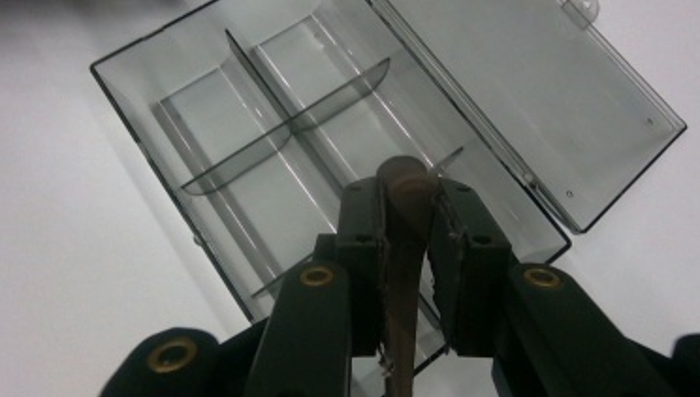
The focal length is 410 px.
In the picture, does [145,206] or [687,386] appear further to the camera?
[145,206]

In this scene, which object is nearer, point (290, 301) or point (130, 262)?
point (290, 301)

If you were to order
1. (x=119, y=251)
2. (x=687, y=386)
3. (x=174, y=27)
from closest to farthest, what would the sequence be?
1. (x=687, y=386)
2. (x=174, y=27)
3. (x=119, y=251)

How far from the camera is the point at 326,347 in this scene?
0.183ft

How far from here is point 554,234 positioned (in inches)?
6.62

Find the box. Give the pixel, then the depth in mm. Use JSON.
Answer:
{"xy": [202, 93], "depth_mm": 224}

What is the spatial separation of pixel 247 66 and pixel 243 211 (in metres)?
0.08

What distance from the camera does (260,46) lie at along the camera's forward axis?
0.760 ft

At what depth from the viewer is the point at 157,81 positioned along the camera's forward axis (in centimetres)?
20.9

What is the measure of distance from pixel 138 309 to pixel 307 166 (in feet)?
0.35

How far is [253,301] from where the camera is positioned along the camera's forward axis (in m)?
0.20

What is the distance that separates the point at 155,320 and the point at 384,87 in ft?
0.54

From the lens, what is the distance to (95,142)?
0.22 m

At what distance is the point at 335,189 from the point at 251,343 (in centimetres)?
14.9

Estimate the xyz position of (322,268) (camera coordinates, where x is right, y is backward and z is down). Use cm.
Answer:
(-0.5, -7.5, 1.3)

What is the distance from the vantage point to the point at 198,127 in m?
0.22

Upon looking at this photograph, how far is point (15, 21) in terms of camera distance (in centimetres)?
23.4

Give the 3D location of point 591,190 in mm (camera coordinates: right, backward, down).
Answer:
(132, -218, -4)
